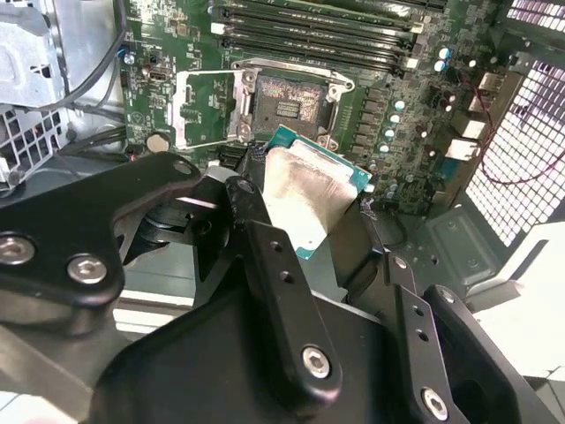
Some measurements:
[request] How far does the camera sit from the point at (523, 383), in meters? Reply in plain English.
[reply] The point at (523, 383) appears at a camera distance of 0.086 m.
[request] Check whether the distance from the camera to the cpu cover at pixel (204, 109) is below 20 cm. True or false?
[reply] False
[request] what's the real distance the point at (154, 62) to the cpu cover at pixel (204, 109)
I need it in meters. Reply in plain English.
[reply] Taking depth into account, the point at (154, 62) and the cpu cover at pixel (204, 109) are 0.054 m apart.
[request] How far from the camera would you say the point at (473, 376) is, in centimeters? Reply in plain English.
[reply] The point at (473, 376) sits 9.1 cm from the camera.
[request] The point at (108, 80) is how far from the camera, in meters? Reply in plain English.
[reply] Relative to the camera, the point at (108, 80) sits at a depth of 0.307 m.
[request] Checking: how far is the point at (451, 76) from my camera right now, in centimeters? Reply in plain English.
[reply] The distance between the lens and the point at (451, 76) is 28.0 cm.
